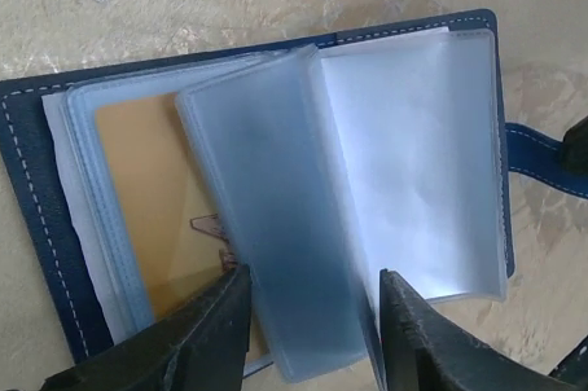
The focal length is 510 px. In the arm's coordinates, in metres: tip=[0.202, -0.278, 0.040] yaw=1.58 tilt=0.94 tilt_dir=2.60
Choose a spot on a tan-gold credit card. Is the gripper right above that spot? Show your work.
Tan-gold credit card: at (175, 234)
Where the gripper would land: (292, 272)
Gap right in the picture ≈ -0.033 m
Gap up in the picture ≈ 0.014 m
Picture right, in the arm's axes = (cos(yaw), sin(yaw)) = (cos(1.58), sin(1.58)) = (-0.009, 1.000)
Picture up, in the arm's axes = (-sin(yaw), cos(yaw)) = (-1.000, -0.009)
Move = gap right × picture right + gap up × picture up = -0.033 × (-0.009, 1.000) + 0.014 × (-1.000, -0.009) = (-0.014, -0.033) m
Goal = tip + move = (0.202, -0.278) + (-0.014, -0.033) = (0.188, -0.311) m
Distance to move = √((-0.014)² + (-0.033)²) = 0.036 m
Lined up (within 0.02 m)? 0.036 ≥ 0.02, so no
